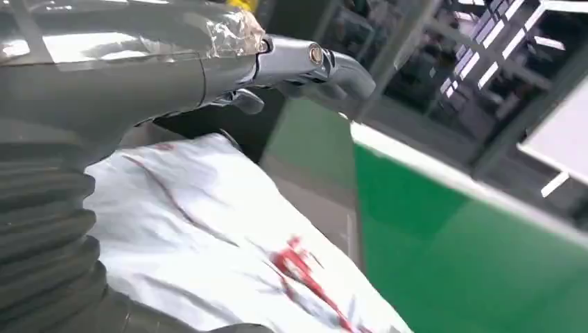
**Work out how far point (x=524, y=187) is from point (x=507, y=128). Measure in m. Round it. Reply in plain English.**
I'd say 0.7 m.

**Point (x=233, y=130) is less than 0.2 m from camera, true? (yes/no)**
No

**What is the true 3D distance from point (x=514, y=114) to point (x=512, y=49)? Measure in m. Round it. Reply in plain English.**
The distance is about 0.6 m.

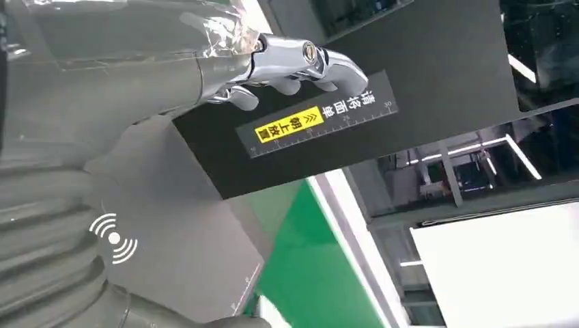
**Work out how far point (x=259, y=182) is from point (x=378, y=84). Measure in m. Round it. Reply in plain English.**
I'd say 0.2 m.

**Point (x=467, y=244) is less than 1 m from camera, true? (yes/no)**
No

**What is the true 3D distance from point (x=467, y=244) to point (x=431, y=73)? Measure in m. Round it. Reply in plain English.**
The distance is about 2.9 m.

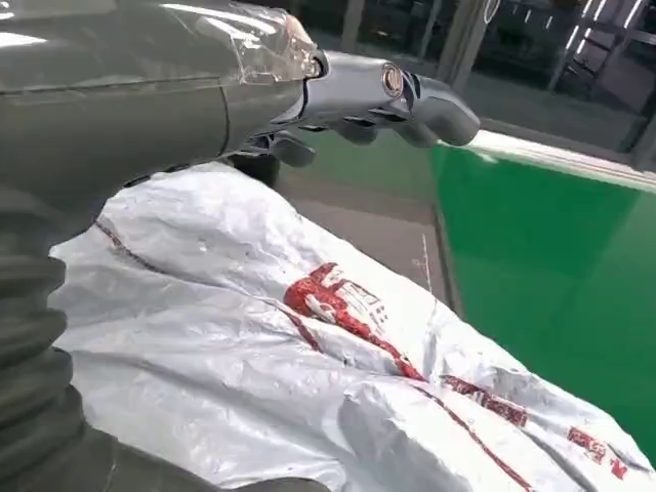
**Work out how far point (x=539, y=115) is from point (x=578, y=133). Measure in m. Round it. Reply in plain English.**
I'd say 0.3 m.

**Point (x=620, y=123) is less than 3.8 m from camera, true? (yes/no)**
Yes

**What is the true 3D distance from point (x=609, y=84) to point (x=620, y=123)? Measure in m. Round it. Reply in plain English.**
The distance is about 0.3 m.

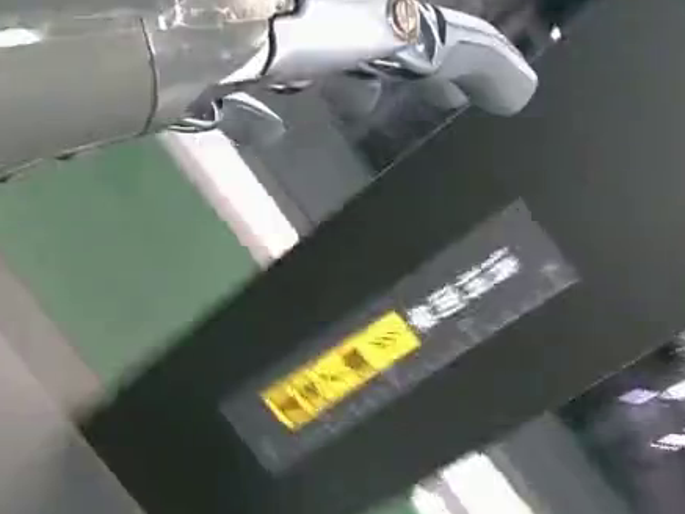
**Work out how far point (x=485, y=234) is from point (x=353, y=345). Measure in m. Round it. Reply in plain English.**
I'd say 0.1 m.

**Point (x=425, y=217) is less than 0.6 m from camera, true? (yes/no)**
Yes

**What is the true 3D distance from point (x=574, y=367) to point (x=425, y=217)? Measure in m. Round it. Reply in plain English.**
The distance is about 0.1 m.

